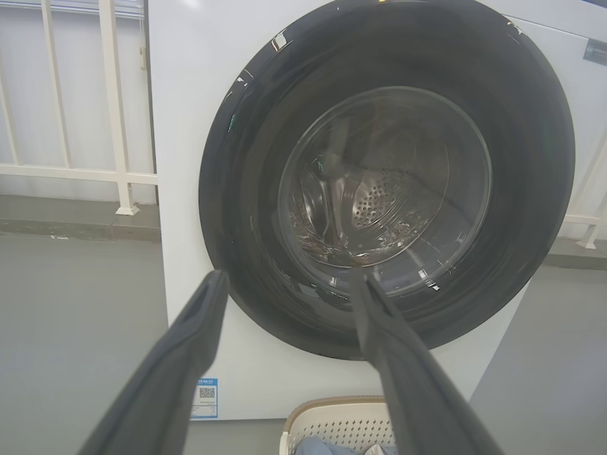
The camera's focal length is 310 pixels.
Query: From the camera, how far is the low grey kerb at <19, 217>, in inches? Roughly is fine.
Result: Close to 44 inches.
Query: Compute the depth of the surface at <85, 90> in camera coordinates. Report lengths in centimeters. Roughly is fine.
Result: Around 109 centimeters.
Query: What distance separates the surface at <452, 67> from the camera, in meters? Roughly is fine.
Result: Approximately 0.35 meters.
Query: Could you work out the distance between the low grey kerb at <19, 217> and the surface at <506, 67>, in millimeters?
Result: ~1510 millimeters
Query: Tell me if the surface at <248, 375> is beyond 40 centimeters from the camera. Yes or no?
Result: Yes
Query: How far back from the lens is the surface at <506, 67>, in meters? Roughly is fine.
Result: 0.34 meters.
